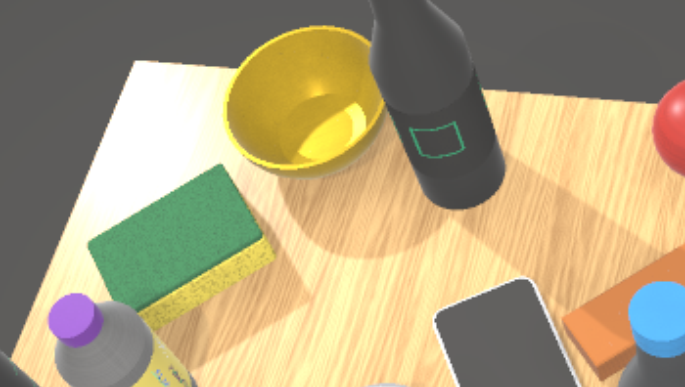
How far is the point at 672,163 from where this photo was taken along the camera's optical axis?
898 millimetres

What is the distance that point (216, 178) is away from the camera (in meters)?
0.987

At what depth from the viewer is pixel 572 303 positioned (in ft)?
2.963

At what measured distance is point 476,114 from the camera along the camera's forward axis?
893mm

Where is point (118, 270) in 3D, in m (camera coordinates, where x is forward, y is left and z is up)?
(0.968, 0.153, -0.053)

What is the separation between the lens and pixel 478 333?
2.955ft

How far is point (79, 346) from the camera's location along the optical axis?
2.755 feet

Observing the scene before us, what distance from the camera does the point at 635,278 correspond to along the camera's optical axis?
2.865 ft

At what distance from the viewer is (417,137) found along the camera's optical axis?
0.893 m

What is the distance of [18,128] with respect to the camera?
7.337 feet
